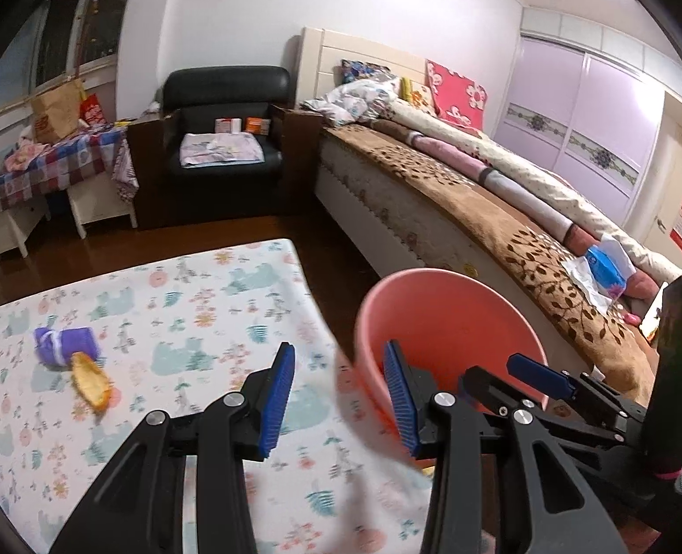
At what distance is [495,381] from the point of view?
0.418 feet

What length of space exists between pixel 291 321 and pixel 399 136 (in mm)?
1098

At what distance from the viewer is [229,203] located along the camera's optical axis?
1.176 metres

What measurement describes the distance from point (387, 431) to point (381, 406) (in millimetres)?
22

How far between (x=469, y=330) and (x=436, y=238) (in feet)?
1.307

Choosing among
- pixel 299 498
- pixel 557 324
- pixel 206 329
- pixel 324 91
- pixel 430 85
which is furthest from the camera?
pixel 430 85

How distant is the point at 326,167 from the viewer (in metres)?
1.214

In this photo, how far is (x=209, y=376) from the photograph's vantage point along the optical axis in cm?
20.6

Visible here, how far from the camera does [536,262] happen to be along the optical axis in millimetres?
464

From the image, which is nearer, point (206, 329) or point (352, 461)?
point (352, 461)

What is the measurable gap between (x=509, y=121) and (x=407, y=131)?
7.333 feet

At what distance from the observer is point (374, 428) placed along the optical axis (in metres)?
0.193

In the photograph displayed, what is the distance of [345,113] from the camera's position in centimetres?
115.5

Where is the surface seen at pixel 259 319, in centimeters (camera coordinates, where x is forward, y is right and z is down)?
(26.4, -8.2, 4.3)

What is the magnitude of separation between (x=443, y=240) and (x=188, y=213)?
110.7cm

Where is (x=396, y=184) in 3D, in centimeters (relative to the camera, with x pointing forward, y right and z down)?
(80.1, 17.3, -28.9)

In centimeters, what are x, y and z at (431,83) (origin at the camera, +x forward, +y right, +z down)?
(167.5, 72.0, -154.5)

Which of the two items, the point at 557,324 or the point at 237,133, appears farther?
the point at 237,133

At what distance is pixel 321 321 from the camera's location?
27.1 cm

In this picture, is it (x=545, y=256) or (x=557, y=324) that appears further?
(x=545, y=256)

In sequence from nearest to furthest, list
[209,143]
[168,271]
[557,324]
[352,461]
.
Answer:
[352,461] < [168,271] < [557,324] < [209,143]

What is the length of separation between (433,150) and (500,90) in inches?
91.51

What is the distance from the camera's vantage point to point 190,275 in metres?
0.283
